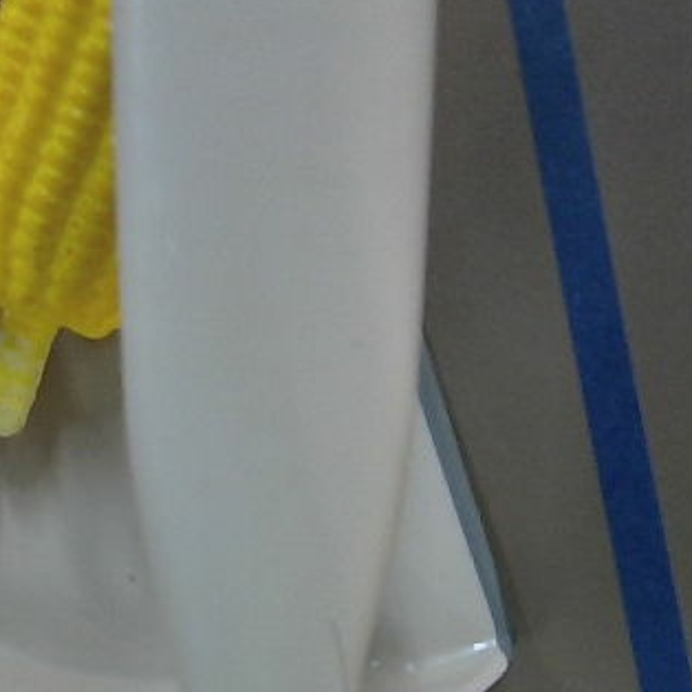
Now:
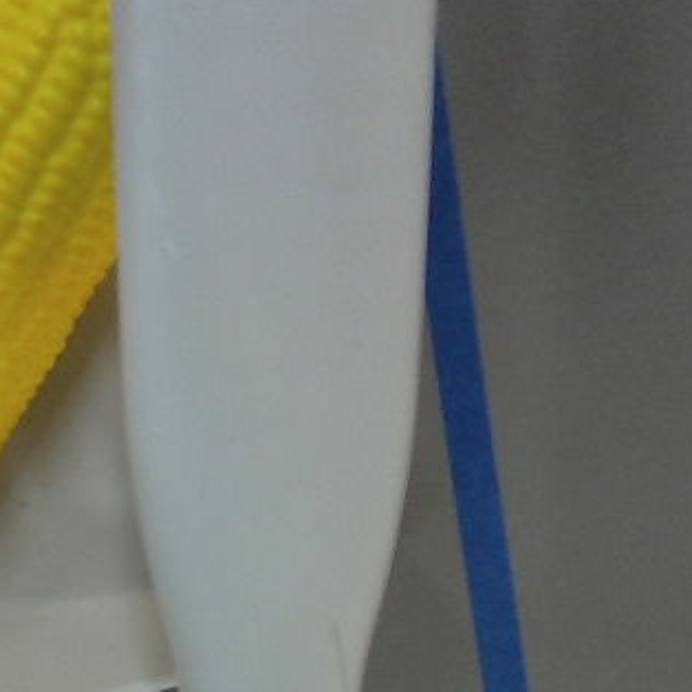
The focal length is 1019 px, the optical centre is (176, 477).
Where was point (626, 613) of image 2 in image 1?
out of view
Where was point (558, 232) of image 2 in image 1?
out of view
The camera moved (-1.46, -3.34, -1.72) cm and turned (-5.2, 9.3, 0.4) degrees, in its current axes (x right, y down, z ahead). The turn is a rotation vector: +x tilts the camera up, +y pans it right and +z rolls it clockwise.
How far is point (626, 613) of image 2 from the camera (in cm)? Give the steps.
Match in image 1: out of view, so can't triangulate
Estimated depth ≈ 22.7 cm
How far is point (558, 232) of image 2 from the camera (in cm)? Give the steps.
Match in image 1: out of view, so can't triangulate
Estimated depth ≈ 21.3 cm
